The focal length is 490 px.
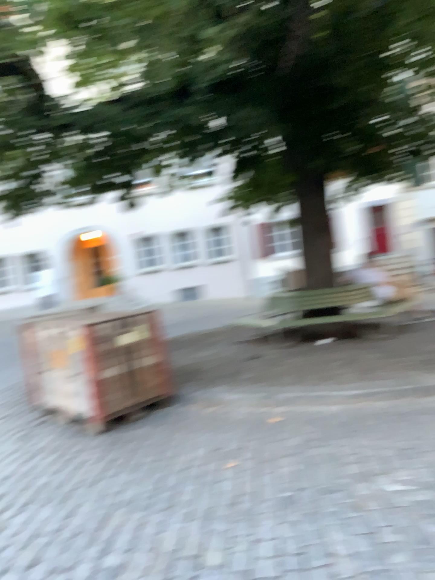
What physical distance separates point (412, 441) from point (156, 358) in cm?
224

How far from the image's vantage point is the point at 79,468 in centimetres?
343

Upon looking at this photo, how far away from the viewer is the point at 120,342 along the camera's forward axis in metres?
4.34

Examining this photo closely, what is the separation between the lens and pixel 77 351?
4.24 metres

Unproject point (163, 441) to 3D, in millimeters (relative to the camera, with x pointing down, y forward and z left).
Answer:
(1210, 3732, 408)

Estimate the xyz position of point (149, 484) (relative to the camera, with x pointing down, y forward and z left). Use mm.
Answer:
(1252, 3035, 417)

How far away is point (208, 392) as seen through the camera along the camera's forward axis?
4797 mm

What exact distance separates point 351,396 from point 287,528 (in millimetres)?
1971

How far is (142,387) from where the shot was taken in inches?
172

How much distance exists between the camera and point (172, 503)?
9.07 feet

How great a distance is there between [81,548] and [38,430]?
87.0 inches

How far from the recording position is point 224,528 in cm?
243

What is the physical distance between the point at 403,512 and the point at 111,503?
63.5 inches

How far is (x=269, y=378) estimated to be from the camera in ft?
16.3

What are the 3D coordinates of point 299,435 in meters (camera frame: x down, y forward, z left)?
(1.09, 3.52, -0.60)

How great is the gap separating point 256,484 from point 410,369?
2.41 metres

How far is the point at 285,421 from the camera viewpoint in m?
3.82
